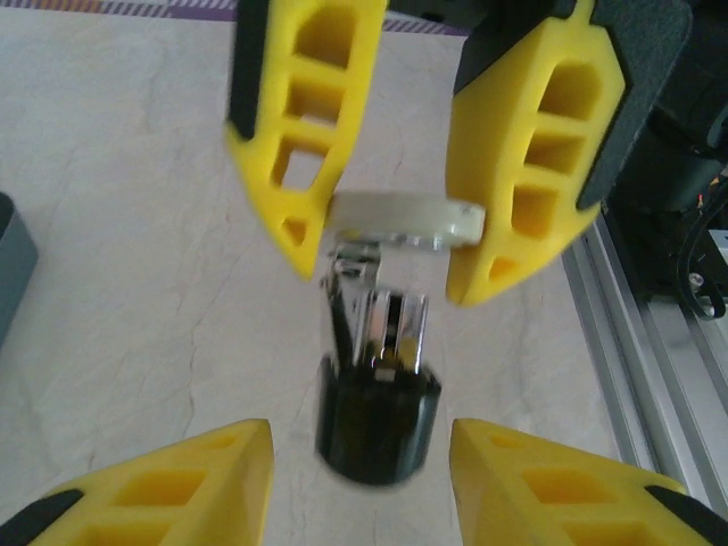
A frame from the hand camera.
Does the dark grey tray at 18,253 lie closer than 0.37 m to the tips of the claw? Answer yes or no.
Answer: Yes
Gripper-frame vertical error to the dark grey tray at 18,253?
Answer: 0.037 m down
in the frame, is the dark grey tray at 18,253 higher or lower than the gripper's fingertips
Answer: Higher
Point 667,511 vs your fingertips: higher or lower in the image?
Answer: Lower
